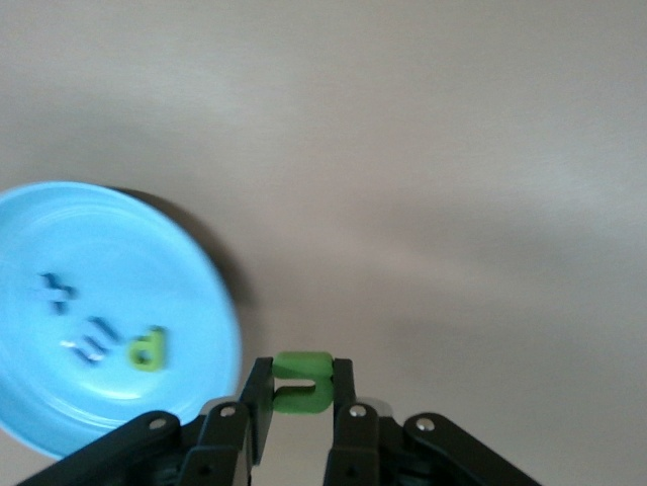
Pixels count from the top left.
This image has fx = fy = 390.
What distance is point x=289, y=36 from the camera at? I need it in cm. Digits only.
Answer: 22.7
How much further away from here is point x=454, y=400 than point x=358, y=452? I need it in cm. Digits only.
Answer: 17.8
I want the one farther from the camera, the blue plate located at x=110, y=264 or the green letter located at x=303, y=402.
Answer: blue plate
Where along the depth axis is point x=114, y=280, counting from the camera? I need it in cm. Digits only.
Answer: 26.4
